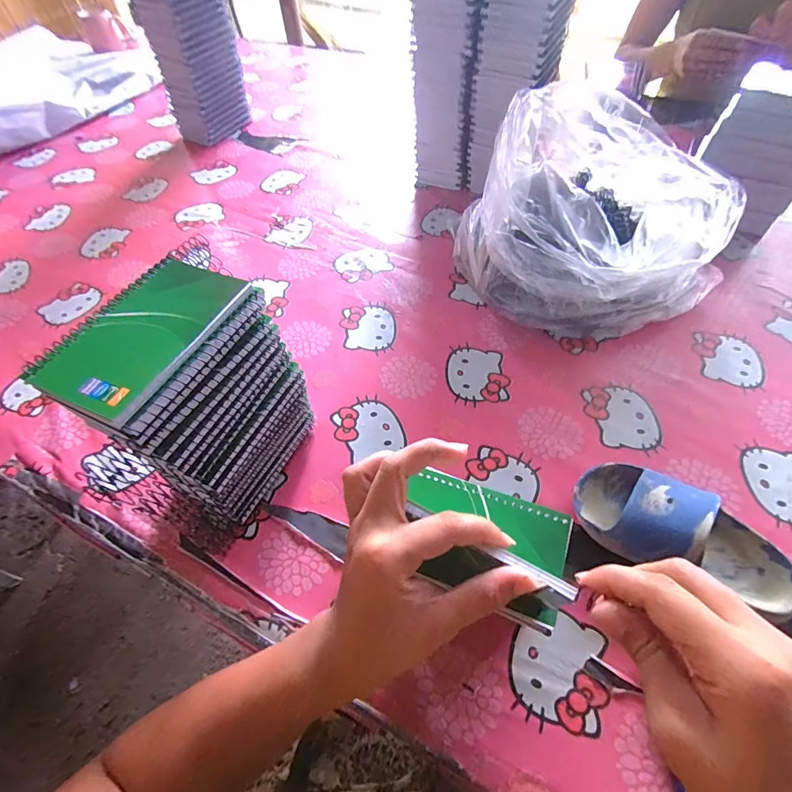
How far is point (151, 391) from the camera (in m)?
0.32
